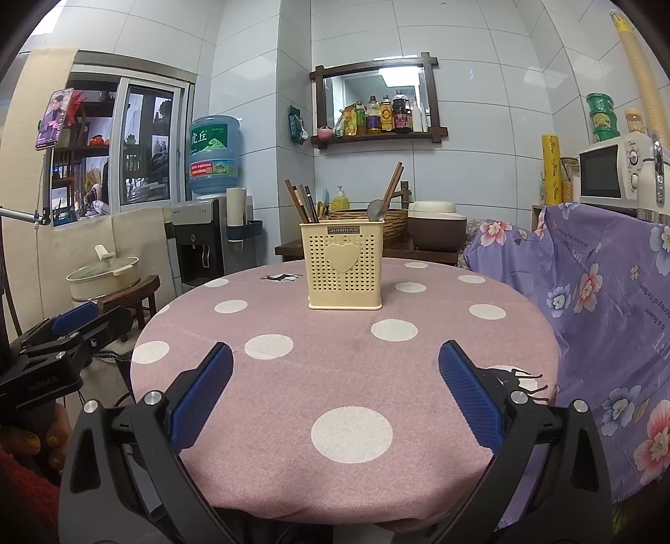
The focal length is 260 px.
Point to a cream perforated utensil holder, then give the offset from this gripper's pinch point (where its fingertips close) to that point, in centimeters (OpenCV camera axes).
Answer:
(345, 265), offset (1.5, -4.4, 30.7)

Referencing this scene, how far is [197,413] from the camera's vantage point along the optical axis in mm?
70

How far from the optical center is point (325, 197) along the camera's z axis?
57.80 inches

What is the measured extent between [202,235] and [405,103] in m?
1.200

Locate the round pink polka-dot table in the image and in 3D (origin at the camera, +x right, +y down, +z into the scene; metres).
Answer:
[335,359], at (-0.001, 0.112, 0.309)

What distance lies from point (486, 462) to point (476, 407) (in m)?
0.143

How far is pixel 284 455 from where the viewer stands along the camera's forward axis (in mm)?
168

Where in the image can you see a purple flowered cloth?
[606, 285]

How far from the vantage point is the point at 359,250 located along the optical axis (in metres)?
0.425

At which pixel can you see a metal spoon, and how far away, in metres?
[375, 209], 0.448 metres

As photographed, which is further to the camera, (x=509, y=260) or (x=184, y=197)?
(x=184, y=197)

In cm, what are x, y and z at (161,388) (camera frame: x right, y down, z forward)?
(-20.9, 14.2, 23.2)

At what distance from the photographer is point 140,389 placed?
222 mm

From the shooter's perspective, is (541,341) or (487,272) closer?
(541,341)

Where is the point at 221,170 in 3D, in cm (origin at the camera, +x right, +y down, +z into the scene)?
(-52.5, -45.5, 103.7)

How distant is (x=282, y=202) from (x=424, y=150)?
2.646 ft

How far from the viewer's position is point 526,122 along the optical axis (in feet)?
3.132

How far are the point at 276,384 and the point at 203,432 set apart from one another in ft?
0.335

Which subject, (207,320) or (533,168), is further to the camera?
(533,168)

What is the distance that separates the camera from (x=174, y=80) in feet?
2.966

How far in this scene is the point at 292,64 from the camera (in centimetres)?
111.0
